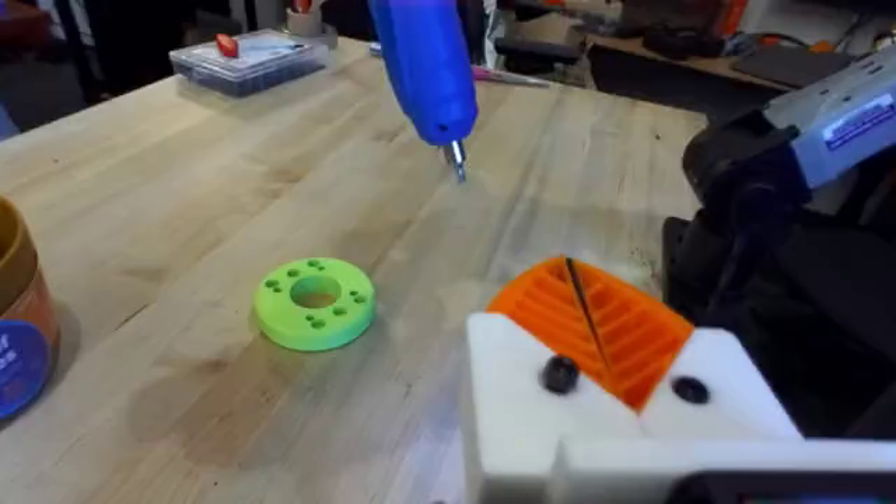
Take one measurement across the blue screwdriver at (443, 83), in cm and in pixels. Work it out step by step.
Real span ≈ 4.1 cm
Edges: (396, 95), (471, 77)
Span in the image = √((471 - 396)² + (95 - 77)²) = 77 px
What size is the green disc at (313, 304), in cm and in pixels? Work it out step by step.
Real span ≈ 8.6 cm
Edges: (254, 304), (374, 304)
Span in the image = 374 - 254 = 120 px
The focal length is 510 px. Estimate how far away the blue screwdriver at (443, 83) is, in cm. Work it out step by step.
Distance from the camera = focal length · real span / span in the image = 510 · 4.1 / 77 = 27.2 cm
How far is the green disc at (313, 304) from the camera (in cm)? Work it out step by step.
Distance from the camera = focal length · real span / span in the image = 510 · 8.6 / 120 = 36.5 cm
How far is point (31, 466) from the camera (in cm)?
28.0
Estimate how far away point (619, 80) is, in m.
1.654
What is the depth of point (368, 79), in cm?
81.6
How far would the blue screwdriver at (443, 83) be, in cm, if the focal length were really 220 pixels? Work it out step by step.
Distance from the camera = focal length · real span / span in the image = 220 · 4.1 / 77 = 11.7 cm
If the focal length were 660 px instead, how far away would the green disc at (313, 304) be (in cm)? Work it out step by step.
Distance from the camera = focal length · real span / span in the image = 660 · 8.6 / 120 = 47.3 cm
